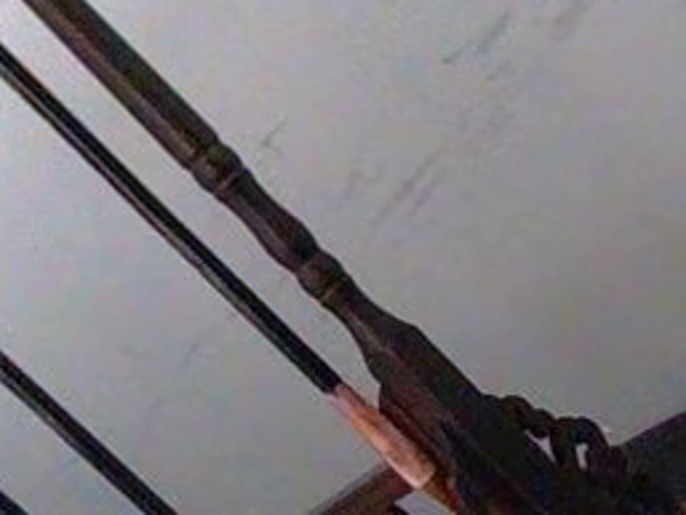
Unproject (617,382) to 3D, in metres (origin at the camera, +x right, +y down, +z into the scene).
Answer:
(0.126, 0.058, 0.469)

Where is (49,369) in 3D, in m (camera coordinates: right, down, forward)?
(-0.189, 0.075, 0.726)

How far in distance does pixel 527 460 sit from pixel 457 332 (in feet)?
0.674

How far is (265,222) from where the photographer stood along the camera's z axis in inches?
11.65

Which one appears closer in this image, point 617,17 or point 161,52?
point 617,17

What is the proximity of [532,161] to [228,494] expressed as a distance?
374 mm

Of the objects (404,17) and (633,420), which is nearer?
(404,17)

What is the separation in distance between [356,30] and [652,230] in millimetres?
145

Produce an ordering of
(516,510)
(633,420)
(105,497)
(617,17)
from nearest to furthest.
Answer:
(516,510), (617,17), (633,420), (105,497)

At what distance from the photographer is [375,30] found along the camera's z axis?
432mm

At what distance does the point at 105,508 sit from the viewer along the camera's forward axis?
81.2cm

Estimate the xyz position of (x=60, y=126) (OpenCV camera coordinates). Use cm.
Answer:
(-7.6, -3.5, 30.4)

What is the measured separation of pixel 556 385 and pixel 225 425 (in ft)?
0.799

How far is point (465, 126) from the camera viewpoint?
43.5 cm

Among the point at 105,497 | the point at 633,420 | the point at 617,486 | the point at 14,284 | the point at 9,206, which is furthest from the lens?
the point at 105,497

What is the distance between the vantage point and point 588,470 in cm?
31.7

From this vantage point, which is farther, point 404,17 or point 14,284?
point 14,284

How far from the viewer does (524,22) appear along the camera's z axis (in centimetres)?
39.3

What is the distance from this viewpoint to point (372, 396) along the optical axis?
569 millimetres

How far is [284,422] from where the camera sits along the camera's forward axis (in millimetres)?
625

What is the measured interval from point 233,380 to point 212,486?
11.7 cm

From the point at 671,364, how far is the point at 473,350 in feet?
0.331

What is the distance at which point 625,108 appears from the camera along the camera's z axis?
390mm
